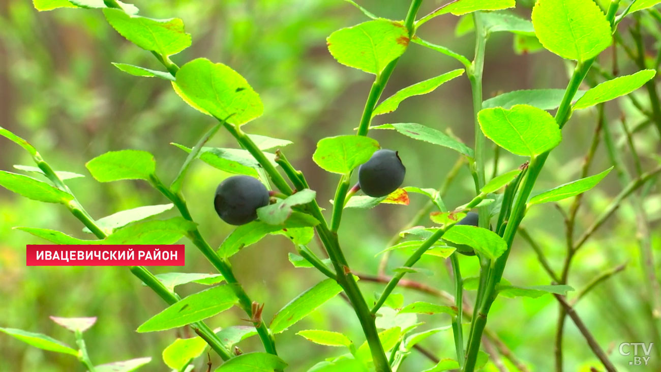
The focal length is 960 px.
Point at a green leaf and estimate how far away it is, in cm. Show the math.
Pixel: (530, 98)
Opposite edges: (482, 104), (584, 93)
Size in the image = sqrt((584 - 482)^2 + (104 - 93)^2) = 103 px
Physical size ≈ 1.6 cm
Depth = focal length * physical size / size in the image = 960 * 1.6 / 103 = 14.9 cm
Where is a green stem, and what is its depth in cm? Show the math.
Pixel: (218, 264)
Opposite edges: (154, 175), (276, 353)
Size in the image = sqrt((276 - 154)^2 + (353 - 175)^2) = 216 px
Physical size ≈ 3.1 cm
Depth = focal length * physical size / size in the image = 960 * 3.1 / 216 = 13.8 cm
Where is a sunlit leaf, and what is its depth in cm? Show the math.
Pixel: (192, 308)
Opposite edges: (137, 330), (233, 292)
Size in the image = sqrt((233 - 137)^2 + (330 - 292)^2) = 103 px
Physical size ≈ 1.4 cm
Depth = focal length * physical size / size in the image = 960 * 1.4 / 103 = 13.0 cm
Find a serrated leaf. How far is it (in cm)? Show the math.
Pixel: (230, 159)
Opposite edges: (173, 144), (276, 165)
Size in the image = sqrt((276 - 173)^2 + (165 - 144)^2) = 105 px
Physical size ≈ 1.5 cm
Depth = focal length * physical size / size in the image = 960 * 1.5 / 105 = 13.7 cm
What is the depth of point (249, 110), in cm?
13.1
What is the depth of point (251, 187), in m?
0.135
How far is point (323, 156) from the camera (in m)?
0.133
